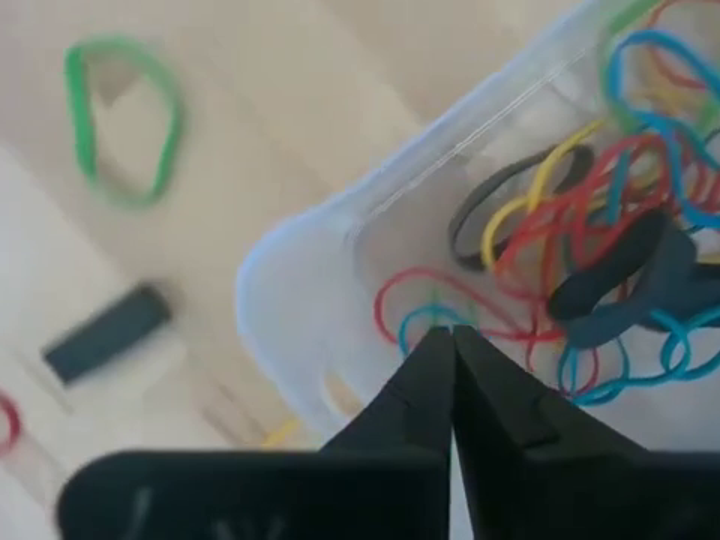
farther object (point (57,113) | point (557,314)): point (57,113)
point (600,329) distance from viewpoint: 159 mm
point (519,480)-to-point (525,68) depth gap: 118 mm
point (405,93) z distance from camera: 189 mm
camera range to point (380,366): 211 mm
